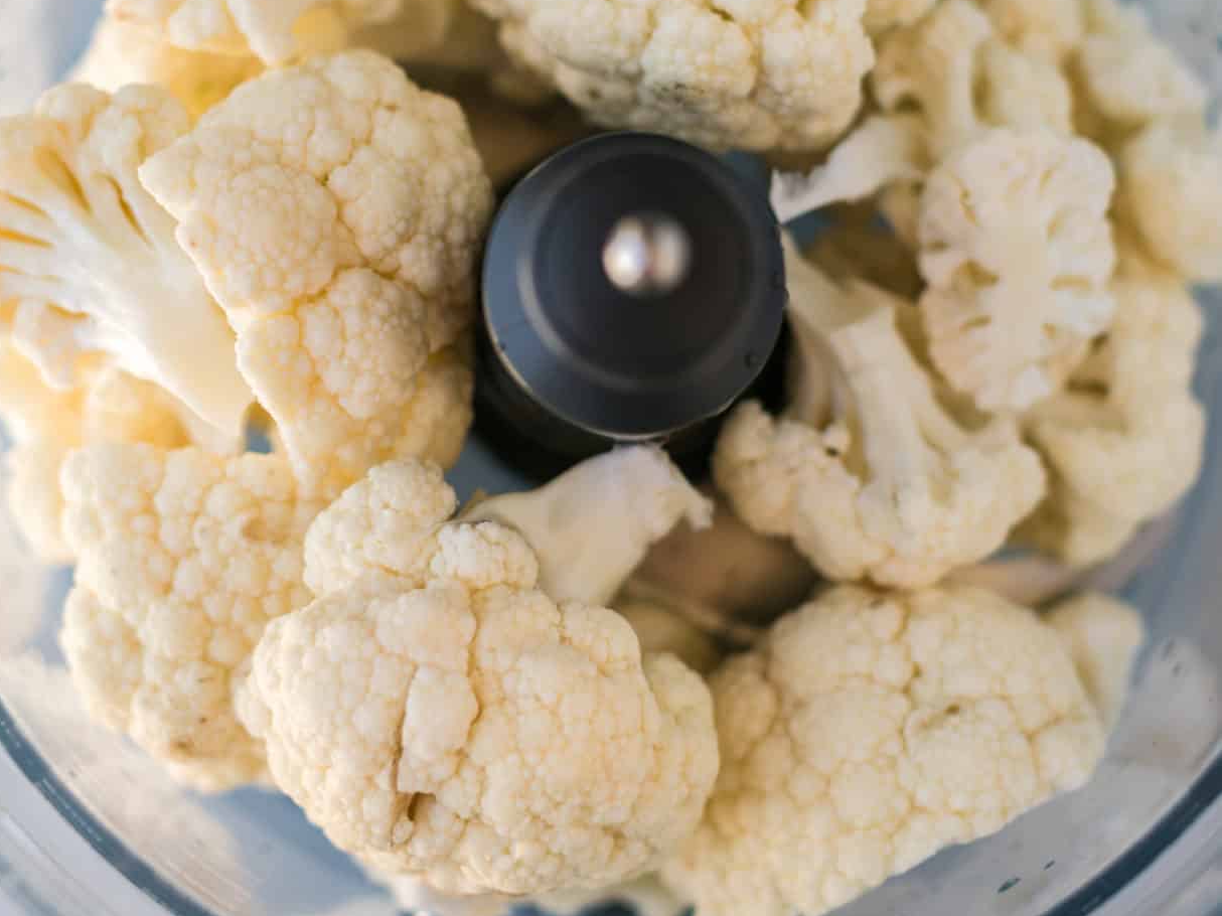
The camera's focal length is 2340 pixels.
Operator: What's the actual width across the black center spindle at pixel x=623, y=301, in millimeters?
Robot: Approximately 39 mm.
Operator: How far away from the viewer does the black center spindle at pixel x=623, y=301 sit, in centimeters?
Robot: Approximately 28.8 cm.
